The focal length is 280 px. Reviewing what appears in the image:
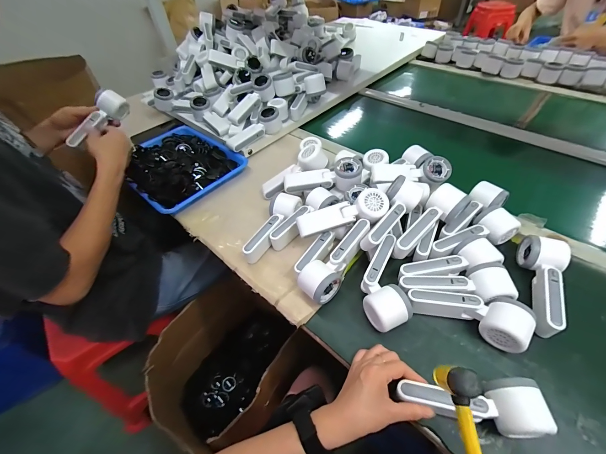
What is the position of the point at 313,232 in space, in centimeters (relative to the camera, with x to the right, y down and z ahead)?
(1.9, 1.0, 51.4)

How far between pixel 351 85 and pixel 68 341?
3.682 feet

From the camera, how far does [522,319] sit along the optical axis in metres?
0.393

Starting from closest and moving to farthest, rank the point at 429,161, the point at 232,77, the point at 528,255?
the point at 528,255, the point at 429,161, the point at 232,77

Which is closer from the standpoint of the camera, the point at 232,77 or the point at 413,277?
the point at 413,277

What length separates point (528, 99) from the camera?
1.010 meters

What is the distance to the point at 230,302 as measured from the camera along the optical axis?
0.922 meters

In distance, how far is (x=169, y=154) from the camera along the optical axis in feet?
2.552

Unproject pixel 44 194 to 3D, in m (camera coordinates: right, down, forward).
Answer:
(-0.487, -0.061, 0.531)

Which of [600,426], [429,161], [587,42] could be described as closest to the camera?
[600,426]

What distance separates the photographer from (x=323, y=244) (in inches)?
20.16

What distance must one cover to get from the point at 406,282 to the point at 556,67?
1.050 m

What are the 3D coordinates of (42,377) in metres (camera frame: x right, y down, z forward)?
(-0.939, 0.544, 1.017)

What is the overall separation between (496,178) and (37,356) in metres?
2.039

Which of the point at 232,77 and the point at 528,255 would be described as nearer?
the point at 528,255

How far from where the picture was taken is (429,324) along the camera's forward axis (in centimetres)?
43.4

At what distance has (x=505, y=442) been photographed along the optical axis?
1.126 ft

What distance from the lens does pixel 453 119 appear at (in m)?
0.890

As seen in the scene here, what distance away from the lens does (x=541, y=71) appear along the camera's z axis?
3.165 feet

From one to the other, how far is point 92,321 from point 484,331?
0.795 m

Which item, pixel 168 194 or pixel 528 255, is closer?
pixel 528 255

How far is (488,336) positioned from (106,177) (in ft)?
2.309

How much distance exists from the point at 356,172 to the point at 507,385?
0.421m
